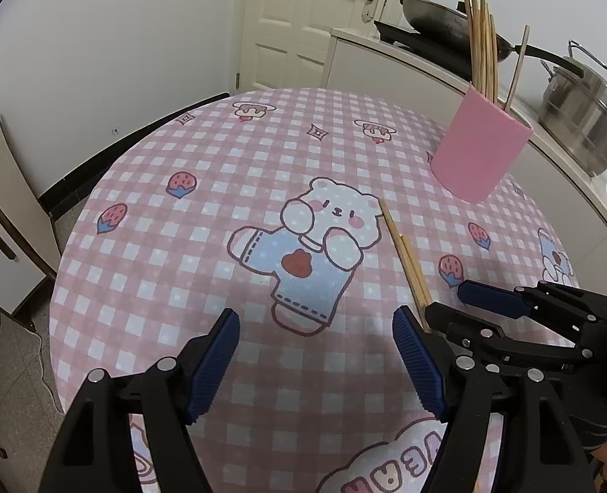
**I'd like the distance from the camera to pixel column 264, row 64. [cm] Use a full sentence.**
Relative to the camera, pixel column 264, row 64 sits at a depth of 119.5 cm.

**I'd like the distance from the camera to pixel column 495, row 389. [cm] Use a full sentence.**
Relative to the camera, pixel column 495, row 389 sits at a depth of 6.0 cm.

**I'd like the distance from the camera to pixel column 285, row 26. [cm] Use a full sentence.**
Relative to the camera, pixel column 285, row 26 sits at a depth of 95.8 cm.

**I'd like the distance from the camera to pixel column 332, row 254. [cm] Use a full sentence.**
Relative to the camera, pixel column 332, row 254 sits at a depth of 17.9 cm.

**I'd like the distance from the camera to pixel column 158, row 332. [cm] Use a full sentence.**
Relative to the camera, pixel column 158, row 332 sits at a depth of 13.1 cm.

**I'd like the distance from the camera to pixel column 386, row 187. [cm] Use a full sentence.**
Relative to the camera, pixel column 386, row 187 sits at a depth of 22.9 cm.

